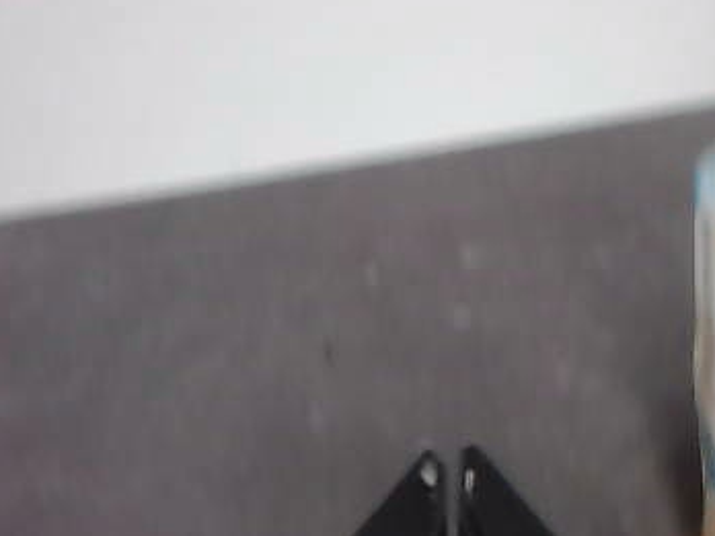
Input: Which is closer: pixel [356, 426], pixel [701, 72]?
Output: Pixel [356, 426] is closer to the camera.
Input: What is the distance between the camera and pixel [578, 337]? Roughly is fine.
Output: Maybe 0.48m.
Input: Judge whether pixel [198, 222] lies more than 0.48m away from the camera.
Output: yes
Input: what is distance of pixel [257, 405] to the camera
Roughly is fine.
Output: I'd say 0.48m.
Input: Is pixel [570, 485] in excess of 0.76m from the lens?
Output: no
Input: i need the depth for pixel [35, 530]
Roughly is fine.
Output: Around 0.43m.
